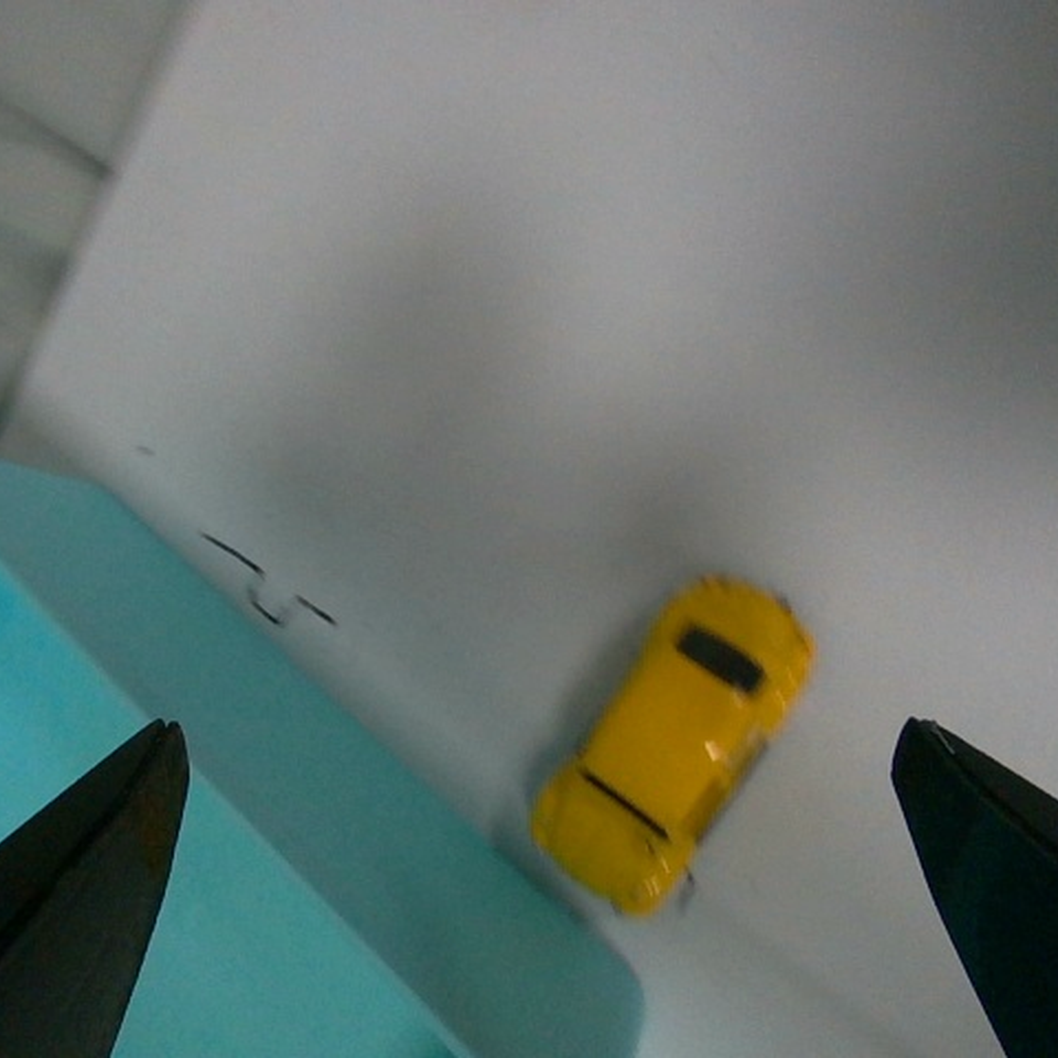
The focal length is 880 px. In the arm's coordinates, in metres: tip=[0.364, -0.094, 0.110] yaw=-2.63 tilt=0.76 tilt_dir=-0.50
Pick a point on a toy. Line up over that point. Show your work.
Toy: pixel (679, 739)
Going straight down, the gripper lands at: (723, 673)
Error right in the picture: about -0.011 m
Error up in the picture: about -0.018 m
Picture right, in the arm's axes = (cos(yaw), sin(yaw)) = (cos(-2.63), sin(-2.63)) = (-0.872, -0.490)
Picture up, in the arm's axes = (-sin(yaw), cos(yaw)) = (0.490, -0.872)
Move = error right * picture right + error up * picture up = -0.011 * (-0.872, -0.490) + (-0.018) * (0.490, -0.872) = (0.001, 0.021) m
New position = tip + move = (0.364, -0.094) + (0.001, 0.021) = (0.365, -0.073) m
Length of the move = sqrt(0.001^2 + 0.021^2) = 0.021 m
Lined up before moving (within 0.02 m)? 0.021 >= 0.02, so no
